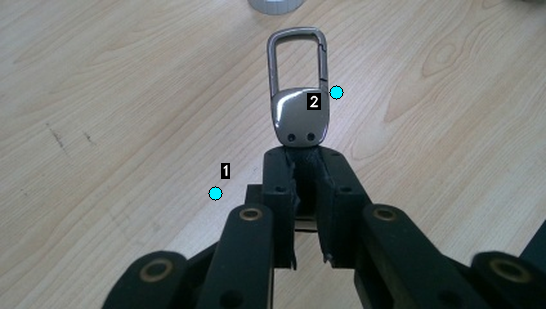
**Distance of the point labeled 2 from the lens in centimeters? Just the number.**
23.8

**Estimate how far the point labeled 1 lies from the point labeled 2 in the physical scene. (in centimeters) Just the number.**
13.1

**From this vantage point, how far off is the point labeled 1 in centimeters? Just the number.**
21.7

